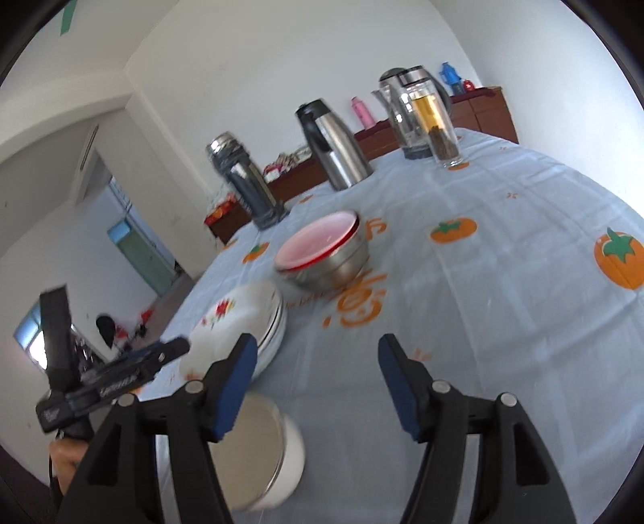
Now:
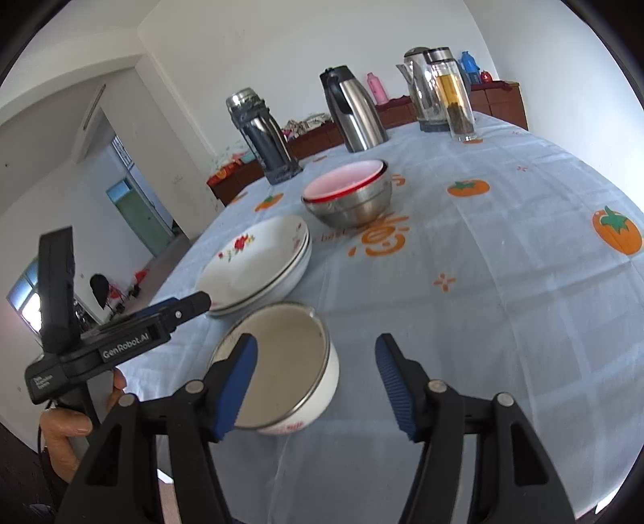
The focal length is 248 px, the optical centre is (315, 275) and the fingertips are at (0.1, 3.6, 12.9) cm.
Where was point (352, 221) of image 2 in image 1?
[328, 285]
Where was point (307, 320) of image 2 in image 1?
[270, 416]
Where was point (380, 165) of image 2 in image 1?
[353, 220]
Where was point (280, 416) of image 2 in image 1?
[255, 498]
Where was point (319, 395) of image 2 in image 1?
[284, 481]
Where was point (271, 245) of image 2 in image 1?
[251, 312]
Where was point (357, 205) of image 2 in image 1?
[331, 271]
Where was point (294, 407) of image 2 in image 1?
[266, 487]
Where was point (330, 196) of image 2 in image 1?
[299, 266]
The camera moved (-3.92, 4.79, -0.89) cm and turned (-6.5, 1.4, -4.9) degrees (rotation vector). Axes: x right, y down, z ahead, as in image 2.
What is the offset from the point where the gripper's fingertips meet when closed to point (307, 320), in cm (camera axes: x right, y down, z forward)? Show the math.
Same point in image 1: (270, 416)
Lens distortion: too large to triangulate
Estimated depth: about 17.7 cm
Right of the camera = (x - centre x) * depth / focal length = (307 - 315) * 17.7 / 248 = -0.6 cm
Down from the camera = (y - centre y) * depth / focal length = (320 - 275) * 17.7 / 248 = 3.2 cm
Offset = (right, down, depth) - fingertips = (-0.6, 3.2, 17.7) - (0.1, 3.6, 12.9) = (-0.7, -0.4, 4.8) cm
Would the fingertips close on that exact spot? no
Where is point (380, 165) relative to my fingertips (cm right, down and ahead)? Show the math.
Same point in image 1: (353, 220)
Lens distortion: too large to triangulate
Estimated depth: about 28.6 cm
Right of the camera: about 8.4 cm
Down from the camera: about -14.0 cm
Offset = (right, down, depth) - fingertips = (8.4, -14.0, 28.6) - (0.1, 3.6, 12.9) = (8.3, -17.6, 15.7) cm
Would the fingertips close on that exact spot? no
